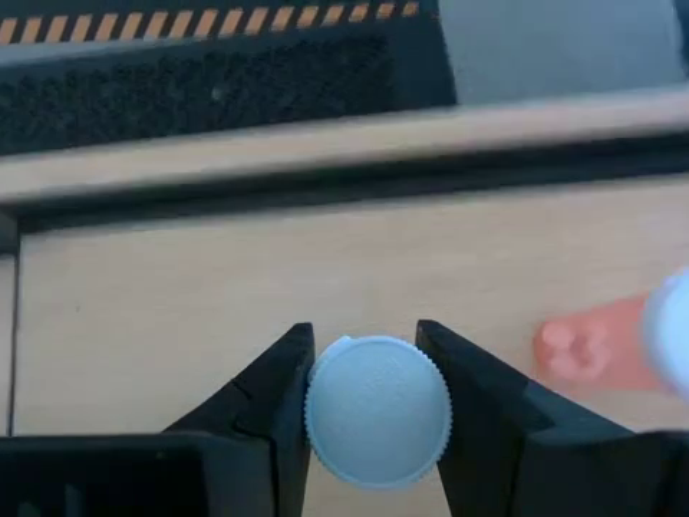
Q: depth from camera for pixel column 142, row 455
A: Around 3.4 cm.
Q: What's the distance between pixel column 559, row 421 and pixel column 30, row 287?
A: About 15.6 cm, straight-line.
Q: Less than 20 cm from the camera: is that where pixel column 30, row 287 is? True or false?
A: true
